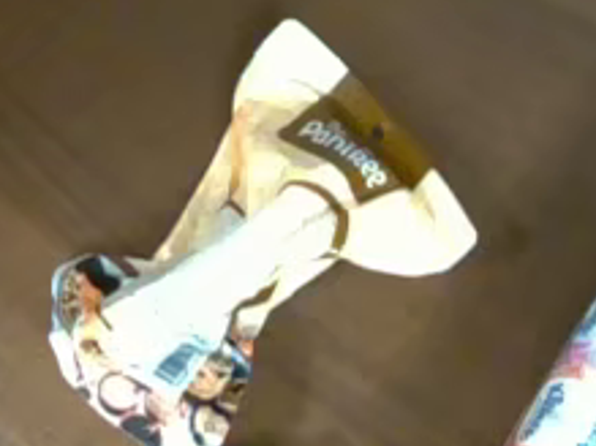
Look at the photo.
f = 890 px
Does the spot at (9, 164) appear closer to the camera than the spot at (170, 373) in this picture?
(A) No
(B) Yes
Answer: A
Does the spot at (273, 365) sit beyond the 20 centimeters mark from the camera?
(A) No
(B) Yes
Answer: B
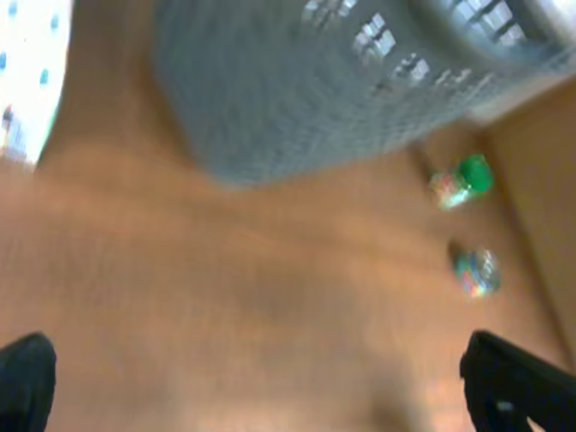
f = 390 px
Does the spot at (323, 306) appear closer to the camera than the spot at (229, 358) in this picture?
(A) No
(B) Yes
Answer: A
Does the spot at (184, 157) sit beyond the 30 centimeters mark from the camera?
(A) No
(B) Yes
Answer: B
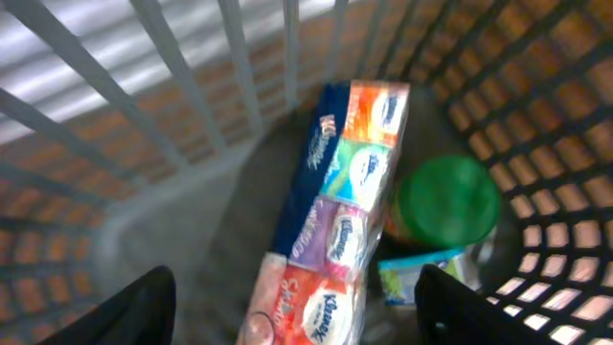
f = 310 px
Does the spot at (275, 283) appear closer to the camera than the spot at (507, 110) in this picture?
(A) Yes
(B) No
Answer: A
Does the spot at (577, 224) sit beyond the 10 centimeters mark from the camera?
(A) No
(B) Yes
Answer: B
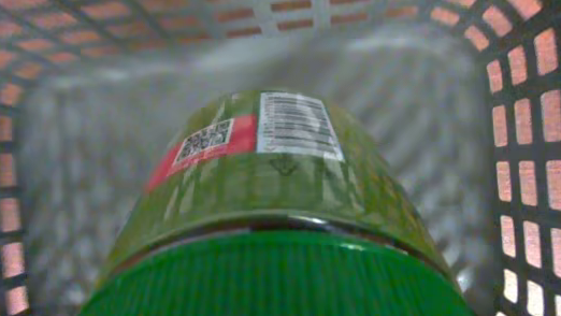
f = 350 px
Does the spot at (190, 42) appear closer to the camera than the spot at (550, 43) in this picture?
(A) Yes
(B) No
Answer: B
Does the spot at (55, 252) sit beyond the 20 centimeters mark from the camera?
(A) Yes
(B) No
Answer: A
